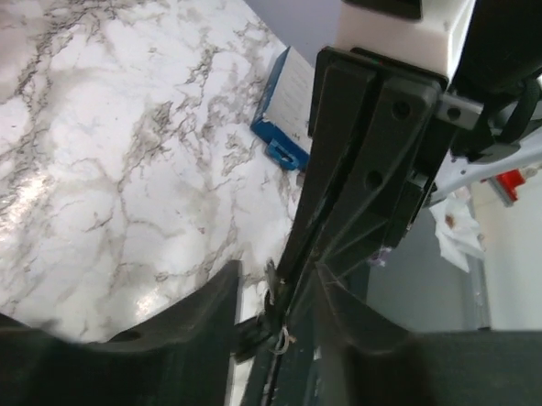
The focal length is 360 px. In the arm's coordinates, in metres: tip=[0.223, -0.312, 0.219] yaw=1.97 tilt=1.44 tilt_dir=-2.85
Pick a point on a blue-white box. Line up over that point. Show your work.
Blue-white box: at (287, 102)
Where the gripper would land: (112, 345)
Gap right in the picture ≈ 0.143 m
Gap up in the picture ≈ 0.350 m
Picture right, in the arm's axes = (cos(yaw), sin(yaw)) = (cos(1.97), sin(1.97)) = (-0.389, 0.921)
Picture up, in the arm's axes = (-sin(yaw), cos(yaw)) = (-0.921, -0.389)
Move = gap right × picture right + gap up × picture up = 0.143 × (-0.389, 0.921) + 0.350 × (-0.921, -0.389) = (-0.378, -0.004) m
Goal = tip + move = (0.223, -0.312) + (-0.378, -0.004) = (-0.155, -0.316) m
Length of the move = √((-0.378)² + (-0.004)²) = 0.378 m
Lined up before the move (within 0.02 m)? 0.378 ≥ 0.02, so no
